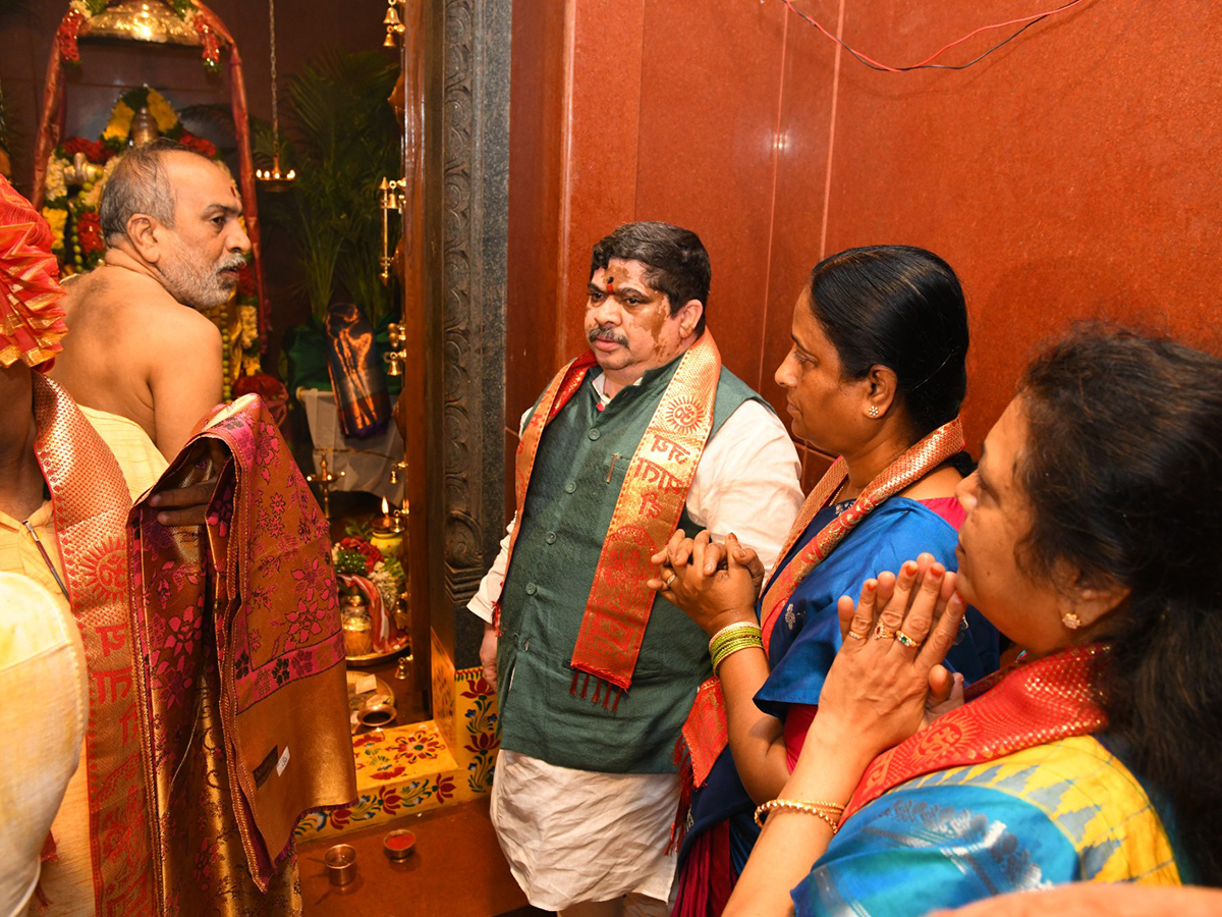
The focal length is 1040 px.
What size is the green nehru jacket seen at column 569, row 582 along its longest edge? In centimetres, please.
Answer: The physical length of the green nehru jacket seen at column 569, row 582 comes to roughly 59cm.
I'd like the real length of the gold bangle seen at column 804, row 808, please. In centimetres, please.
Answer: In real life, the gold bangle seen at column 804, row 808 is about 7cm long.
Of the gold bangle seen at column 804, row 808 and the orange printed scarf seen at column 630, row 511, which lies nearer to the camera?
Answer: Of the gold bangle seen at column 804, row 808 and the orange printed scarf seen at column 630, row 511, the shallower in depth is the gold bangle.
